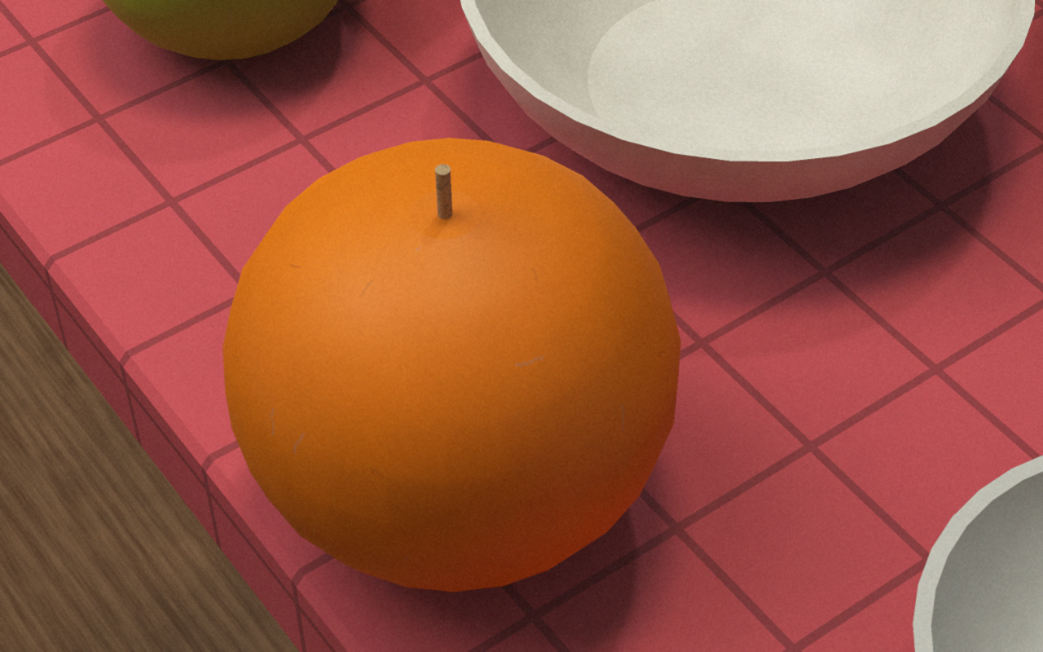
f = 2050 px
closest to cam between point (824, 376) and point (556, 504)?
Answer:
Closer: point (556, 504)
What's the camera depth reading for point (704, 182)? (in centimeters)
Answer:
41.1 centimeters.
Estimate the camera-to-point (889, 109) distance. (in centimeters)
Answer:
Maybe 45.8 centimeters.
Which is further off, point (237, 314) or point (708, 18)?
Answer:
Farther: point (708, 18)
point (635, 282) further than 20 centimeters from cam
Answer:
Yep.
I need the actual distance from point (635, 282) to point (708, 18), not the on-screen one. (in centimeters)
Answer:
About 15.3 centimeters, straight-line.
